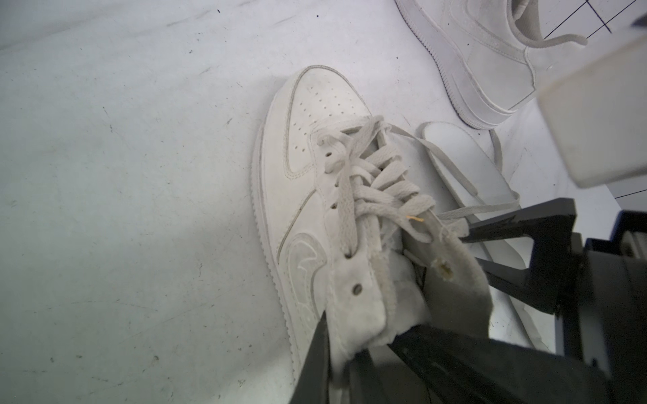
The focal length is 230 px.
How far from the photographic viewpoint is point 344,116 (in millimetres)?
135

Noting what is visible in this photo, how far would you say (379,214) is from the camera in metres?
0.092

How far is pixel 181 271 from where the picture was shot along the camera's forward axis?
142 millimetres

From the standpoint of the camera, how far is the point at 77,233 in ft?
0.426

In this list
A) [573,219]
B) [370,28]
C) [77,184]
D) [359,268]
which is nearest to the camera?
[359,268]

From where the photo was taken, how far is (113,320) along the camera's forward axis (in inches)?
4.89

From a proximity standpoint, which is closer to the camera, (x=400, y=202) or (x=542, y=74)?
(x=400, y=202)

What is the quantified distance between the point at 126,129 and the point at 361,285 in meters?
0.185

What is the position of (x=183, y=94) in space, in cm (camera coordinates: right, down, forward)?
(-11.6, -7.8, 17.6)

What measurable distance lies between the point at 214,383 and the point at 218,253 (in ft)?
0.229

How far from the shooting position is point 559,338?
0.410ft

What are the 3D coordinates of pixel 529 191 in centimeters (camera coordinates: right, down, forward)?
(27.3, -1.5, 31.3)

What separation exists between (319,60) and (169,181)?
0.182 metres

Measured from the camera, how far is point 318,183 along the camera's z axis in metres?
0.119

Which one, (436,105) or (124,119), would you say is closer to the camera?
(124,119)

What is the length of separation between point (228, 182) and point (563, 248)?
209mm

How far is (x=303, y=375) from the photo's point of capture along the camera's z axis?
0.062 metres

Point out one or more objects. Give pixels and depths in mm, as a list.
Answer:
- white leather low-top sneaker (307, 147): 135 mm
- loose flat white insole (465, 164): 266 mm
